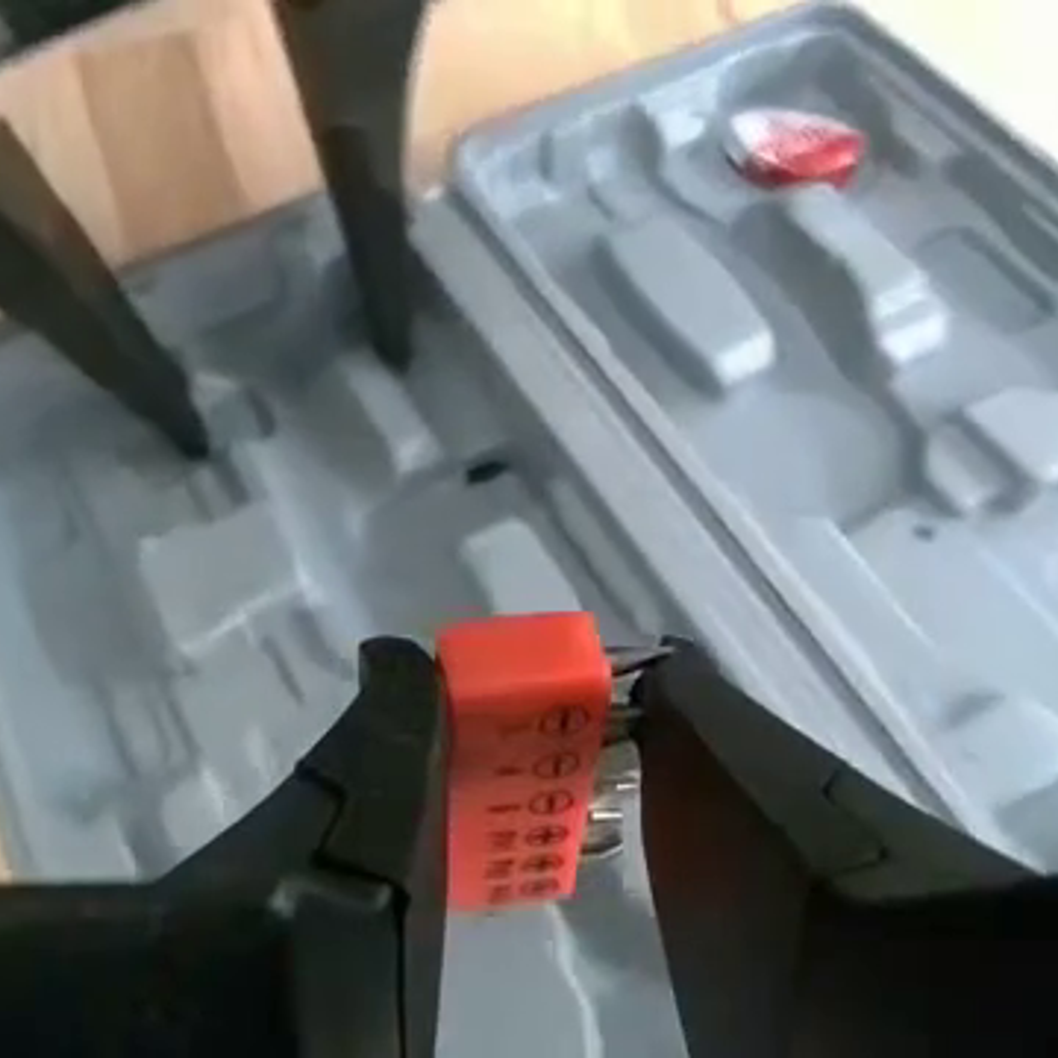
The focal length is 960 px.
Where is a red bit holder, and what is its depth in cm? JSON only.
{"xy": [518, 706], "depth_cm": 9.7}
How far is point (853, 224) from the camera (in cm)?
24.4
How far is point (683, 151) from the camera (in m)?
0.256
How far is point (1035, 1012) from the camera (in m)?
0.041
